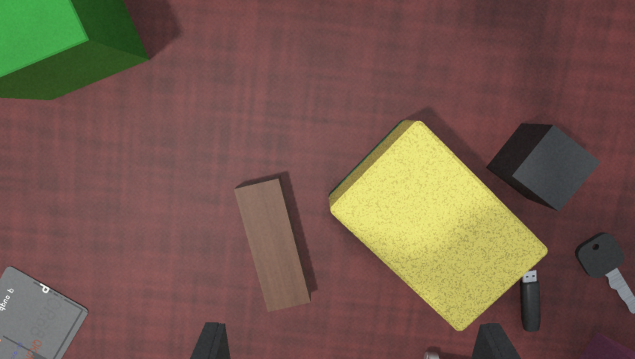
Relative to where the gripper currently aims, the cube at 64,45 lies 4.4 in to the left and 3.0 in up.
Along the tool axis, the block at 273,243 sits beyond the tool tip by 3.7 in.
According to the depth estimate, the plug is 9.2 in from the camera.
